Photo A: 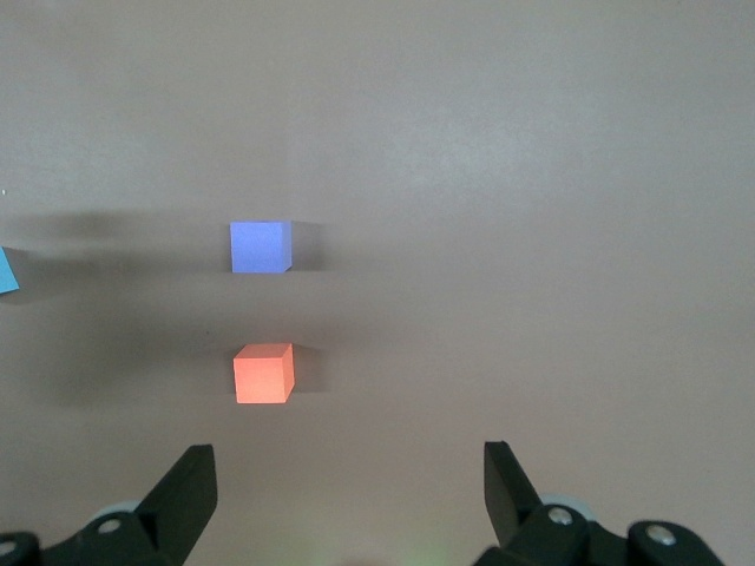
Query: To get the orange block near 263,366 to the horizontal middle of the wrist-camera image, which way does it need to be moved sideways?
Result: Right.
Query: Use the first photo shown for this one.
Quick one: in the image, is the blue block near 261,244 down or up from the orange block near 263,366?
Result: Up.
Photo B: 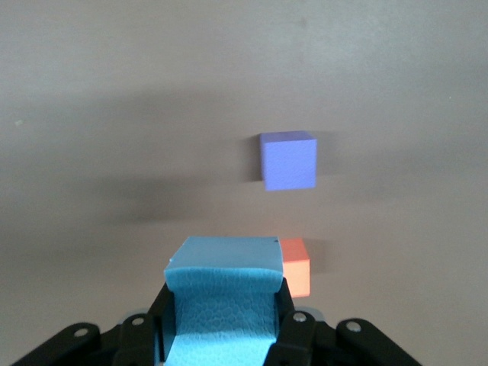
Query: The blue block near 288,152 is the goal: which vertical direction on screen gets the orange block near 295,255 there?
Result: Up.
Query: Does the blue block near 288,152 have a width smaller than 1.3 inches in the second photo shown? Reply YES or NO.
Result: NO.
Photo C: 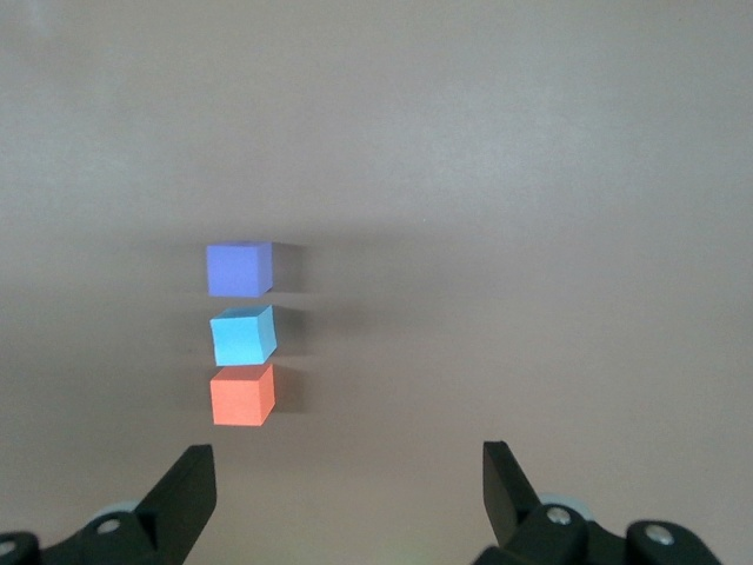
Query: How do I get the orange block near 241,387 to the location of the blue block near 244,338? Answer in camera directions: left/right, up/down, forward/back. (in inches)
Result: 0.4 inches to the right / 2.5 inches up / 0.8 inches back.
